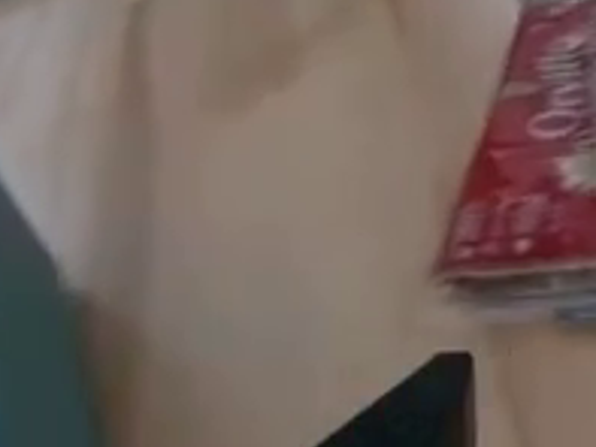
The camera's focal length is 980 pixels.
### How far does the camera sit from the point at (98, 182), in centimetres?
44.8 cm

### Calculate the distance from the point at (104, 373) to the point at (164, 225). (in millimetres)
72 mm

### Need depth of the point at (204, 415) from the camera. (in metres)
0.312 m

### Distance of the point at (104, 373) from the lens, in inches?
13.8 in

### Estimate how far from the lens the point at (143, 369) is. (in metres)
0.341 m

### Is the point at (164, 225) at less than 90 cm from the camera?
yes

